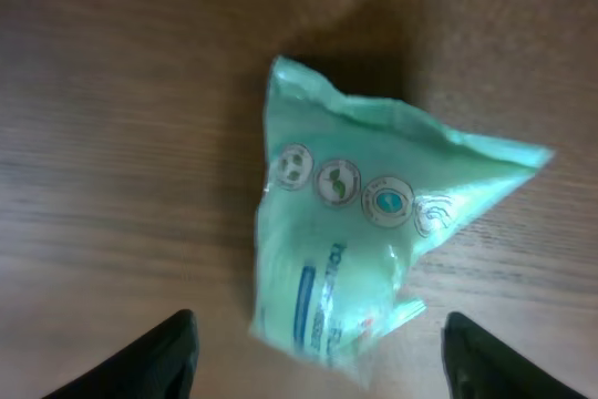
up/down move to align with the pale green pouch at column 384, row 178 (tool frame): up 3cm
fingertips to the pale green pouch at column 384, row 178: 4cm
